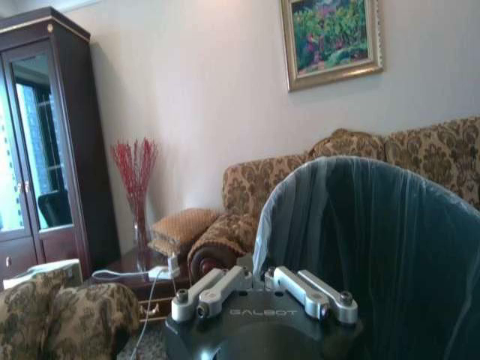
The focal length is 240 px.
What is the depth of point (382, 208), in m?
0.25
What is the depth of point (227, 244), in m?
1.37
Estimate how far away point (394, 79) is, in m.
2.06
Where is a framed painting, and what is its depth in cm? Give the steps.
Position in the image: (332, 35)
Opposite edges: (285, 45), (380, 36)
Apparent span = √((380 − 285)² + (45 − 36)²) = 95 px
Actual span ≈ 78.7 cm
Depth = focal length × actual span ÷ apparent span = 240 × 78.7 ÷ 95 = 198.8 cm
